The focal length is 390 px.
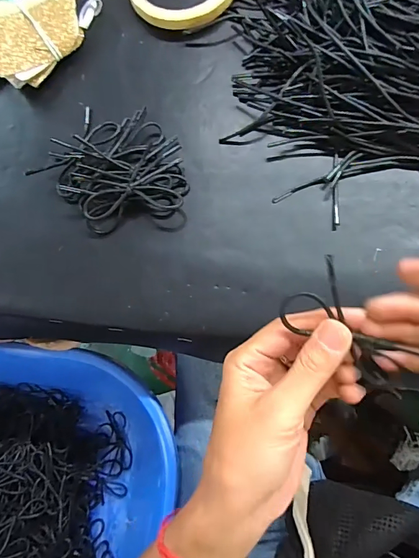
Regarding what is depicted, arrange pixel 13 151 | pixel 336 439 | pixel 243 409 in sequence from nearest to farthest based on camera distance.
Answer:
1. pixel 243 409
2. pixel 13 151
3. pixel 336 439

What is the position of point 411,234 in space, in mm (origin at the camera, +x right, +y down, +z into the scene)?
(145, -32, 277)

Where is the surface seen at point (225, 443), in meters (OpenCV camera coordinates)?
(0.008, 0.085, 0.204)

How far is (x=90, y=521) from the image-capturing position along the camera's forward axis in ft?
1.688

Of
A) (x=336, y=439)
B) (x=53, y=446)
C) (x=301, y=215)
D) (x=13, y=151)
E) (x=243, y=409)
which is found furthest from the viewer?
(x=336, y=439)

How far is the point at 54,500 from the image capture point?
0.484 meters

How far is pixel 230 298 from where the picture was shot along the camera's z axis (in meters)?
0.282

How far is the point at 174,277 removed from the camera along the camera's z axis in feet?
0.951

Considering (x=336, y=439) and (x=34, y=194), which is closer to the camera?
(x=34, y=194)

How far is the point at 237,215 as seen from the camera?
29.0 cm

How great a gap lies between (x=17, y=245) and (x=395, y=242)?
28.7 centimetres

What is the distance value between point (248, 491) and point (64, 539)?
397 millimetres

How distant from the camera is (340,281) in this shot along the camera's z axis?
0.275 meters

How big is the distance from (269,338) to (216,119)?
18.3 cm

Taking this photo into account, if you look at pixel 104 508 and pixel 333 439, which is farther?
pixel 333 439

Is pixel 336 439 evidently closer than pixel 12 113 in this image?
No

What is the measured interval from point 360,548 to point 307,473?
8.2 cm

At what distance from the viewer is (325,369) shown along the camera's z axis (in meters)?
0.200

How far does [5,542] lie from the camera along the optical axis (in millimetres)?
448

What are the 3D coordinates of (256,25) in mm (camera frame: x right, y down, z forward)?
(39, -207, 307)

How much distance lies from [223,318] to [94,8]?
28.7 centimetres

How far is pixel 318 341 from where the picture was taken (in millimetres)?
205

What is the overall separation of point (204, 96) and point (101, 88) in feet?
0.289
